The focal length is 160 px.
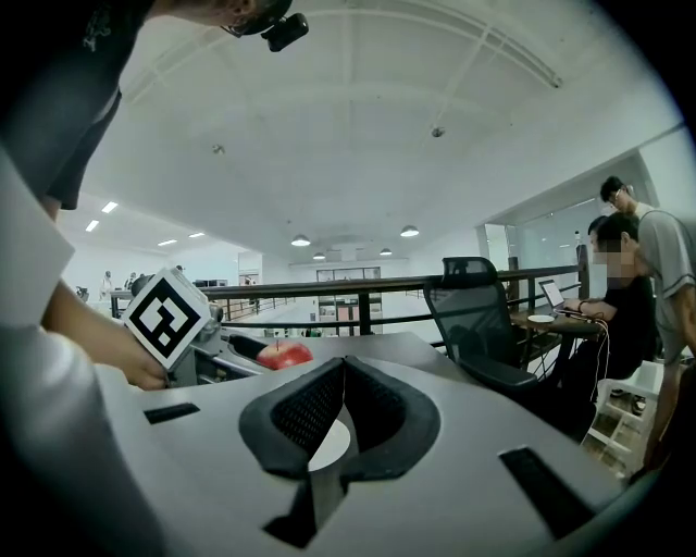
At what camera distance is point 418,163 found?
2.965 m

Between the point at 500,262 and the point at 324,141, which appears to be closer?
the point at 324,141

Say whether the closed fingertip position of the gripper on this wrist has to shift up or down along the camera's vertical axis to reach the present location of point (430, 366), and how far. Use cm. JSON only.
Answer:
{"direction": "down", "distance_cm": 21.6}

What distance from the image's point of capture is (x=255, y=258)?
207.21 inches

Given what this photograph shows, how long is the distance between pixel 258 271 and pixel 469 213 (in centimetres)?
627.6

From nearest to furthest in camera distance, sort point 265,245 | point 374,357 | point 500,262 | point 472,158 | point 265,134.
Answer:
1. point 374,357
2. point 265,134
3. point 472,158
4. point 500,262
5. point 265,245

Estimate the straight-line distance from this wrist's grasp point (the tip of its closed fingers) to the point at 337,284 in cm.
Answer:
76.2

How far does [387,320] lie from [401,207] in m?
4.786

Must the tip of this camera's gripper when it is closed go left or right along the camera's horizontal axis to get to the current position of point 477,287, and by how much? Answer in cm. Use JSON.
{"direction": "right", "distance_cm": 70.6}

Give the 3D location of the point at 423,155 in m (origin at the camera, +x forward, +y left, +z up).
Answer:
(2.708, -1.530, 2.426)

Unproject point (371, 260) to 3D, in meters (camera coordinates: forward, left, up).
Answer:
(6.460, -0.944, 0.590)

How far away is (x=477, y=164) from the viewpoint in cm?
235.5

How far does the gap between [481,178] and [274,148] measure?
3.955 m

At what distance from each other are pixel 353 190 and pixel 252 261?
405.8cm

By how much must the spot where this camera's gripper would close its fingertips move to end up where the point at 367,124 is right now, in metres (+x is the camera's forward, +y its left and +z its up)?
(2.004, -0.323, 2.506)

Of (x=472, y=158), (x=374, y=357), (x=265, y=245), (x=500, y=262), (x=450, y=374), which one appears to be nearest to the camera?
(x=450, y=374)

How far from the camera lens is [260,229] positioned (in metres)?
4.438

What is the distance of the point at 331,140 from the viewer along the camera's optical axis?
2.430m

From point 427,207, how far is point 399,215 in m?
1.056

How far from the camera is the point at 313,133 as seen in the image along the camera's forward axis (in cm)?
223.7

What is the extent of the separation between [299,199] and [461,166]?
4.014 metres

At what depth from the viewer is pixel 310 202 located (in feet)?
14.136

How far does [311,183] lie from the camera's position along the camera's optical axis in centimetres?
353.7

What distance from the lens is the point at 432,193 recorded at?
157.07 inches

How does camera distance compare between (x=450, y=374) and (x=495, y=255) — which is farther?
(x=495, y=255)

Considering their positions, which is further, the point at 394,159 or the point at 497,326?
the point at 394,159

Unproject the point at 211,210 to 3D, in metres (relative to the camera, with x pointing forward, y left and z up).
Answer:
(2.816, 2.931, 1.400)
